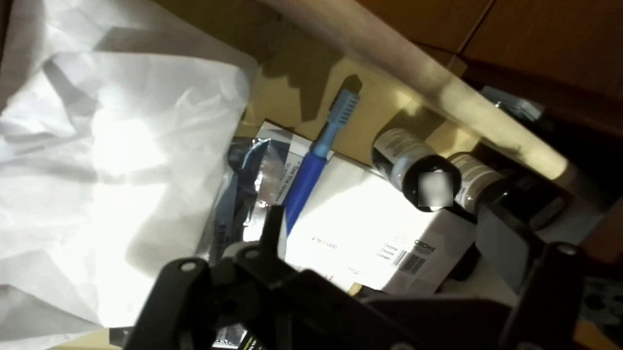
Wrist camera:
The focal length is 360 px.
Give me the longest visible dimension of the bottle at (407,162). (Unit: mm) -> approx. 57 millimeters
Is the breadth of the bottle at (407,162) smaller than 17 millimeters? Reply YES or NO. -> NO
If I drew a straight line from the toothbrush at (314,161) to the bottle at (407,162), how long would it be? (Unit: mm) -> approx. 51 millimeters
please estimate depth for the bottle at (407,162)
(Unit: mm) -> approx. 191 millimeters
